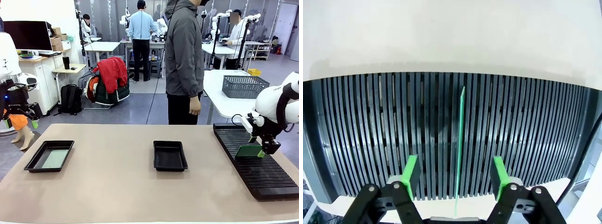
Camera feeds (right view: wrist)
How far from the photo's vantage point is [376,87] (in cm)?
17.2

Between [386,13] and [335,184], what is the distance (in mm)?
248

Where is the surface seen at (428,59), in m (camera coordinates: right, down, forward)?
(-0.028, -0.068, 0.192)

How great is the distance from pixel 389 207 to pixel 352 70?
169mm

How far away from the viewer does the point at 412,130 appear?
19.3 cm

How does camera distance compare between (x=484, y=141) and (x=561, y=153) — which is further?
(x=561, y=153)

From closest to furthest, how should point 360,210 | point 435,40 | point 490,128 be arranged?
point 360,210 → point 435,40 → point 490,128

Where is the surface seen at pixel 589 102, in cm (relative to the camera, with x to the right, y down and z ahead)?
(23.6, -2.4, 21.5)

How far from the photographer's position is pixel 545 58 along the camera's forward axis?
0.695ft

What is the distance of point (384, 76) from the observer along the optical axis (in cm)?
17.0

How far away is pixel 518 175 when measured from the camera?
0.240 metres

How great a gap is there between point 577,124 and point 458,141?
0.691ft

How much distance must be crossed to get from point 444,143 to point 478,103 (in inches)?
2.50

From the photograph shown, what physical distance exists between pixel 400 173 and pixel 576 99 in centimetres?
29.1

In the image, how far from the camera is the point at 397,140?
198 mm

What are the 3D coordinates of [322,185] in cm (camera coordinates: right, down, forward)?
(-18.2, 9.7, 16.9)

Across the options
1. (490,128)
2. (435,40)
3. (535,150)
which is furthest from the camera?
(535,150)

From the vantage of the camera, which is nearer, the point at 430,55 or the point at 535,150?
the point at 430,55

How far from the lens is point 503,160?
0.226m

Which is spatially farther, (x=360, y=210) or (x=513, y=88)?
(x=513, y=88)

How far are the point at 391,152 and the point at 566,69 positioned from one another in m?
0.293

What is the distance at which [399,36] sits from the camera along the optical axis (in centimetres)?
17.8

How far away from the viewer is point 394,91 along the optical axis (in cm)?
18.0
